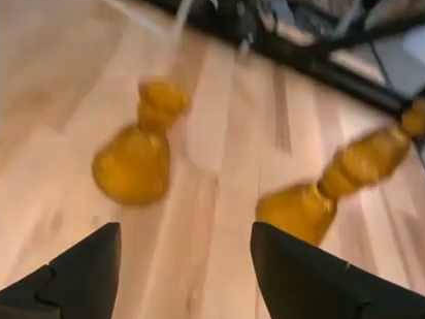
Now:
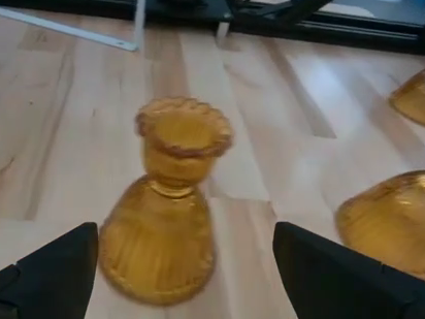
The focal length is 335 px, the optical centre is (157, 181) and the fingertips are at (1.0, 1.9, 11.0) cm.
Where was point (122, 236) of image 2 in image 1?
[111, 155]
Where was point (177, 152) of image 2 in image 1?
[156, 105]
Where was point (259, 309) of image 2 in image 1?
[181, 229]
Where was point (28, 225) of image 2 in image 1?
[55, 134]
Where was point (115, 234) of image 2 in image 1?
[107, 153]
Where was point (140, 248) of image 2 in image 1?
[119, 165]
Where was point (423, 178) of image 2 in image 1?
[316, 186]
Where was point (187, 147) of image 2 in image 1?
[163, 103]
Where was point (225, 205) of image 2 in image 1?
[187, 167]
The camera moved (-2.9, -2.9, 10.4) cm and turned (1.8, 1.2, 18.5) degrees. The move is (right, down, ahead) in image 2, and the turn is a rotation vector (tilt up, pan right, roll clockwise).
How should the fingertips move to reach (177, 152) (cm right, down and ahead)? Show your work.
Match in image 1: (156, 105)
Lens distortion: small
Without the rotation = (156, 105) rotated by (-1.8, -1.2, -18.5) degrees = (127, 121)
Disparity in x = 127 − 177 = -50 px
Pixels from centre = 127 − 157 = -30 px
Depth = (focal length × move right − pixels from centre × move ahead) / disparity = (335 × (-2.9) − (-30) × 10.4) / (-50) = (-971.5 − (-312)) / (-50) = -659.5 / (-50) = 13.2 cm
Right of the camera = (x − centre x) × depth / focal length = (177 − 157) × 13.2 / 335 = 0.8 cm
Down from the camera = (y − centre y) × depth / focal length = (152 − 181) × 13.2 / 335 = -1.1 cm
Offset = (right, down, depth) − fingertips = (0.8, -1.1, 13.2) − (1.0, 1.9, 11.0) = (-0.2, -3.0, 2.2) cm
Would the fingertips close on that exact spot? no
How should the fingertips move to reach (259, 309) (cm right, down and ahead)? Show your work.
Match in image 1: (181, 229)
Lens distortion: small
Without the rotation = (181, 229) rotated by (-1.8, -1.2, -18.5) degrees = (190, 230)
Disparity in y = 230 − 309 = -79 px
Pixels from centre = 230 − 181 = 49 px
Depth = (focal length × move down − pixels from centre × move ahead) / disparity = (335 × (-2.9) − 49 × 10.4) / (-79) = (-971.5 − 509.6) / (-79) = -1481.1 / (-79) = 18.7 cm
Right of the camera = (x − centre x) × depth / focal length = (259 − 157) × 18.7 / 335 = 5.7 cm
Down from the camera = (y − centre y) × depth / focal length = (309 − 181) × 18.7 / 335 = 7.1 cm
Offset = (right, down, depth) − fingertips = (5.7, 7.1, 18.7) − (1.0, 1.9, 11.0) = (4.7, 5.2, 7.7) cm
Would the fingertips close on that exact spot? no
